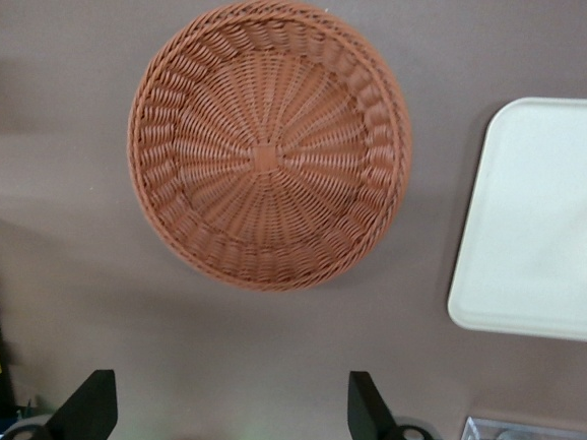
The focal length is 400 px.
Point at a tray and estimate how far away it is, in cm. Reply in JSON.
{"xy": [531, 224], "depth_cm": 44.1}
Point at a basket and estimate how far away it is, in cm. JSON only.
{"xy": [267, 152], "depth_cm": 44.4}
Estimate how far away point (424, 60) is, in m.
0.402
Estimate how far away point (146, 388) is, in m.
0.605
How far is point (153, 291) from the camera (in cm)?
54.2
